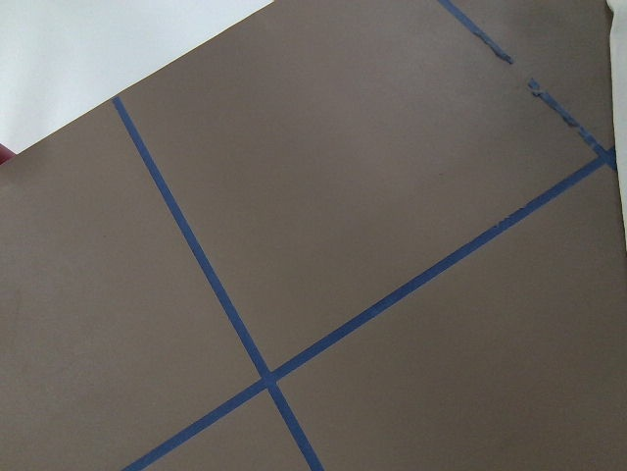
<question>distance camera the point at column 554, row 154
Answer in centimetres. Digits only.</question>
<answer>46.5</answer>
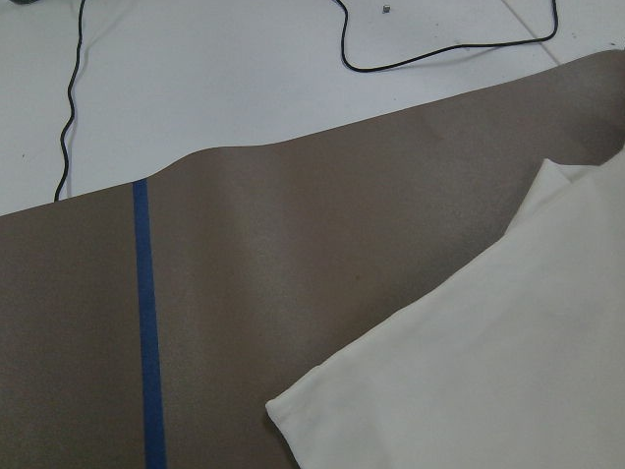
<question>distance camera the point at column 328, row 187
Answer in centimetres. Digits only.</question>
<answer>29.4</answer>
